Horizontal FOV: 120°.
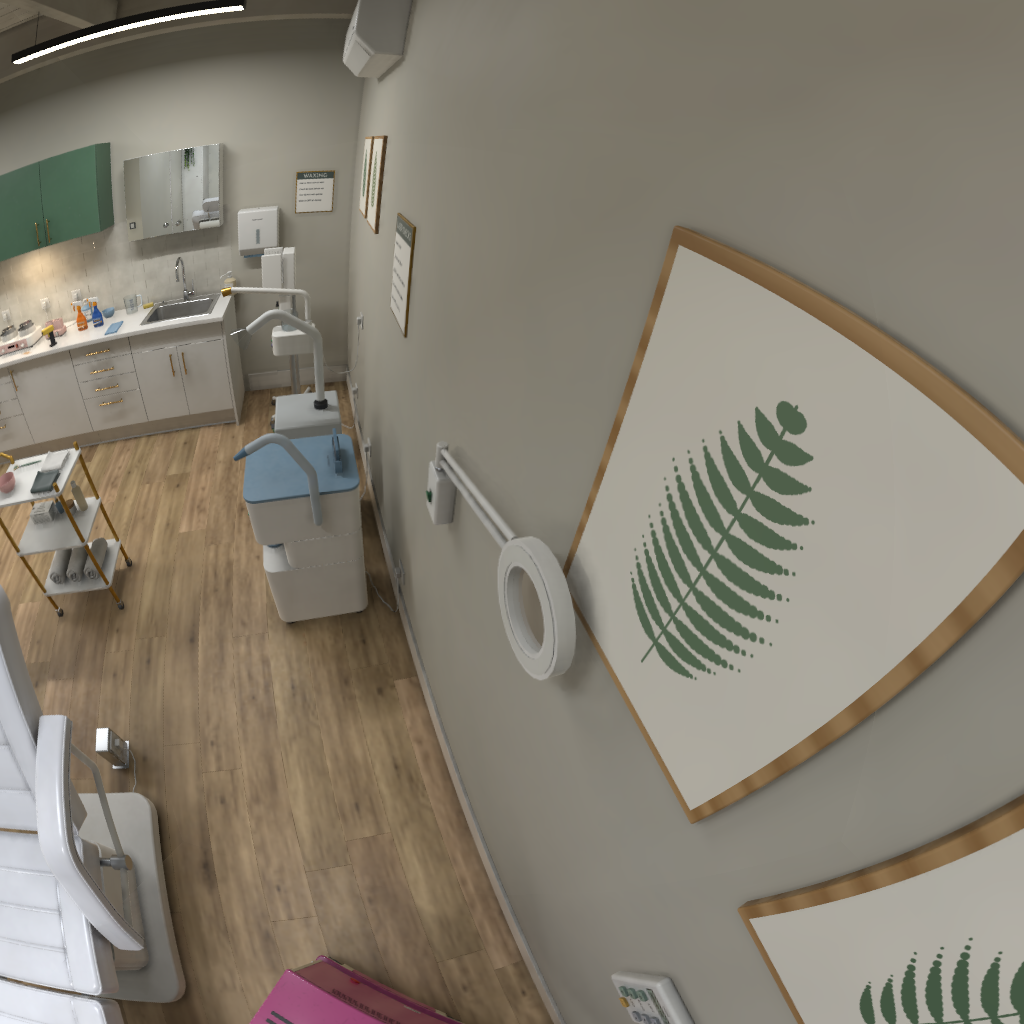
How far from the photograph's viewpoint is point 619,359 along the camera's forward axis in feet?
1.56

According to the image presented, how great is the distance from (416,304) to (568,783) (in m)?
1.23

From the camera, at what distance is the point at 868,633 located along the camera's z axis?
0.776 feet

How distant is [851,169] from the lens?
0.20 metres

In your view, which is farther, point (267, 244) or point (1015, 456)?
point (267, 244)

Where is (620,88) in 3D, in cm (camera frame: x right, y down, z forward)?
(11.4, -44.4, 36.6)

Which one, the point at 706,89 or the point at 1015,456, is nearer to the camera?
the point at 1015,456

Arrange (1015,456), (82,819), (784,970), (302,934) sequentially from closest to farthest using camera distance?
(1015,456) < (784,970) < (82,819) < (302,934)

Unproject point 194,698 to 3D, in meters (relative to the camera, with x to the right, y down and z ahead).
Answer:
(-1.403, 0.824, 1.726)

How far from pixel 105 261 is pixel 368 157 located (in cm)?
225.3

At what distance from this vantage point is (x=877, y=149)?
0.18 m

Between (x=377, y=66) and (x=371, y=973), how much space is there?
11.647 ft

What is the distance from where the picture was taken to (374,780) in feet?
5.49

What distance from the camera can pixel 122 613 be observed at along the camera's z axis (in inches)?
75.23

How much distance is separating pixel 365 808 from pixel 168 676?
3.603 feet

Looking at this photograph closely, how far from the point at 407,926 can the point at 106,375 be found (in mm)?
3638

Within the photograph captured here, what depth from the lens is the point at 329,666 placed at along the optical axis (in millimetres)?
2012

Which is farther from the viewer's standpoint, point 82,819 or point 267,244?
point 267,244

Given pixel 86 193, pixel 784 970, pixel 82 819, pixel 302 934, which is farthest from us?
pixel 86 193

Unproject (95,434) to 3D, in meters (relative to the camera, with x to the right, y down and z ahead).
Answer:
(-3.174, -0.591, 2.726)

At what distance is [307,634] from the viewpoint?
6.916ft

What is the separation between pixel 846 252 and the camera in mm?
225

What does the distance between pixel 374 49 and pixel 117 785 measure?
3.06m
